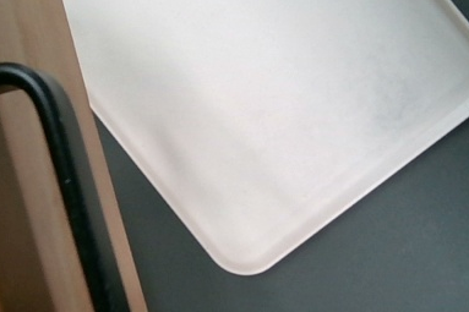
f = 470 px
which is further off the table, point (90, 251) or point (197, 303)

Point (90, 251) is higher.

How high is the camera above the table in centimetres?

It's 39.5 cm up.

